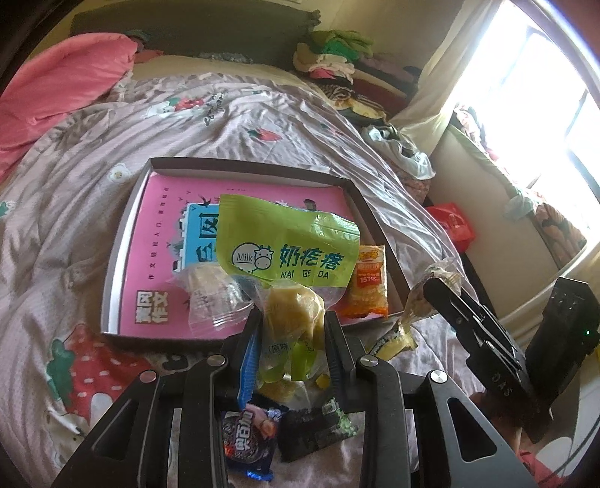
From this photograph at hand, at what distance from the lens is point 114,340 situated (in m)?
0.122

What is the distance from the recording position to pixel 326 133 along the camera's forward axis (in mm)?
551

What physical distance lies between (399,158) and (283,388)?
1346 mm

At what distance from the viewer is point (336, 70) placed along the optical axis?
3.877 feet

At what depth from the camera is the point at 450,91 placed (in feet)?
3.338

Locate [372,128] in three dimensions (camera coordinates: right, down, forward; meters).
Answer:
(0.514, -0.855, 1.322)

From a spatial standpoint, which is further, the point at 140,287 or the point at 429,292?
the point at 140,287

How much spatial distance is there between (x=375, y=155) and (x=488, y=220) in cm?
117.6

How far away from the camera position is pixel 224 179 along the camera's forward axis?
0.960 feet

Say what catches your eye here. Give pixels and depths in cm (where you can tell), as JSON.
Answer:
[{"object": "dark cookie packet", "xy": [248, 439], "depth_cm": 12.7}, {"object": "orange packet", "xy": [369, 285], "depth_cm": 21.9}, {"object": "shallow pink-lined box", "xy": [158, 240], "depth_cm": 20.8}, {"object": "clear-wrapped pastry", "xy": [210, 297]}, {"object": "black-green packet", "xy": [319, 428], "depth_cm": 14.5}]

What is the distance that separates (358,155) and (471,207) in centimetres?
126.5

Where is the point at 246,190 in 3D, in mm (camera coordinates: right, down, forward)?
(-65, -89, 296)

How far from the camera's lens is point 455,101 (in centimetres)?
111.0

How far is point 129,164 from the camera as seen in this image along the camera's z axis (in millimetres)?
237

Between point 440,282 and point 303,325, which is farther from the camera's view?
point 440,282

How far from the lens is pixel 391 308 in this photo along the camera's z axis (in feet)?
0.822

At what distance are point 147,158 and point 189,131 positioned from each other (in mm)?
127

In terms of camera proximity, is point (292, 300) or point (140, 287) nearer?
point (292, 300)
